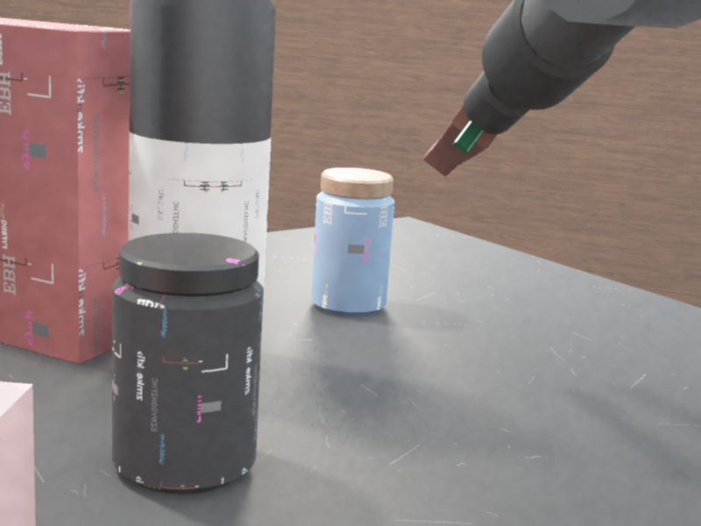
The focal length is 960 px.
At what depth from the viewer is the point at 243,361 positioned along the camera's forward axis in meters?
0.469

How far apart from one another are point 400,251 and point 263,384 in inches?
15.33

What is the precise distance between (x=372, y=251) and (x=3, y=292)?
0.272m

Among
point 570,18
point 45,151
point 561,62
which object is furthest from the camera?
point 45,151

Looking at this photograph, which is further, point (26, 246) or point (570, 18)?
point (26, 246)

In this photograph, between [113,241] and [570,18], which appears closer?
[570,18]

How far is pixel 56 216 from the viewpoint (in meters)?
0.612

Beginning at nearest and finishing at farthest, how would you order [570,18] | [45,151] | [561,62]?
[570,18] → [561,62] → [45,151]

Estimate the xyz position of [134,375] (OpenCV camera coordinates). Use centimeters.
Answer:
(-10.3, 5.4, 46.0)

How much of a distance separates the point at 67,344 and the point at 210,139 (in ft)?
0.576

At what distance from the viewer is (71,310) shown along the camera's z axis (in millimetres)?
624

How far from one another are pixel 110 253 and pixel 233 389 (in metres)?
0.212

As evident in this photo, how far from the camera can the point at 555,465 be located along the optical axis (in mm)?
536

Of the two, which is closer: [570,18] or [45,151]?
[570,18]

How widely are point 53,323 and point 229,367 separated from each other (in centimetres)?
21.9

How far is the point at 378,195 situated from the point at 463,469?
0.905 feet

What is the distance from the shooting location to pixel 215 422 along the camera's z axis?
1.528 feet

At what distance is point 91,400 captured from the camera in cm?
57.8

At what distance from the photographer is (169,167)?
570 millimetres

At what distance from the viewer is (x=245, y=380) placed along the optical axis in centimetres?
47.4

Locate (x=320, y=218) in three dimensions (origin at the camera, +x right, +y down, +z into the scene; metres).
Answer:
(-0.024, -0.035, 0.754)

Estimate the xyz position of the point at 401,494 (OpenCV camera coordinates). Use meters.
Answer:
(0.026, 0.118, 0.492)

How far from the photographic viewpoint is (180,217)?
1.890 feet
